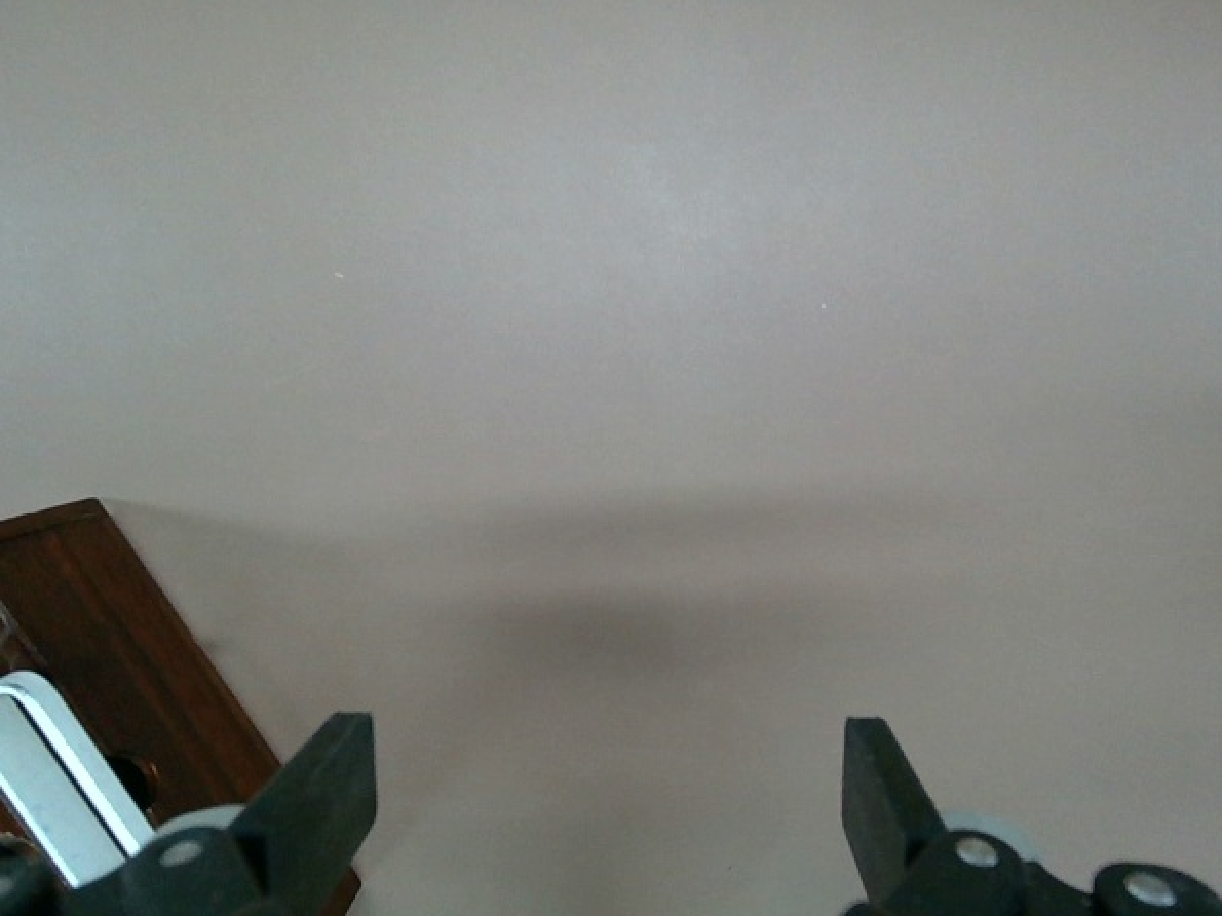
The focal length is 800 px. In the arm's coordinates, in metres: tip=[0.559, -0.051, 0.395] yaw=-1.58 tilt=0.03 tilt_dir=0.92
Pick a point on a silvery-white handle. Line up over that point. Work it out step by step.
Silvery-white handle: at (62, 785)
Where the gripper would land: (654, 423)
Error right in the picture ≈ -0.315 m
Error up in the picture ≈ -0.171 m
Picture right, in the arm's axes = (cos(yaw), sin(yaw)) = (cos(-1.58), sin(-1.58)) = (-0.009, -1.000)
Picture up, in the arm's axes = (-sin(yaw), cos(yaw)) = (1.000, -0.009)
Move = error right × picture right + error up × picture up = -0.315 × (-0.009, -1.000) + (-0.171) × (1.000, -0.009) = (-0.168, 0.317) m
Goal = tip + move = (0.559, -0.051) + (-0.168, 0.317) = (0.391, 0.266) m
Length of the move = √((-0.168)² + 0.317²) = 0.359 m
Already lined up (within 0.02 m)? 0.359 ≥ 0.02, so no
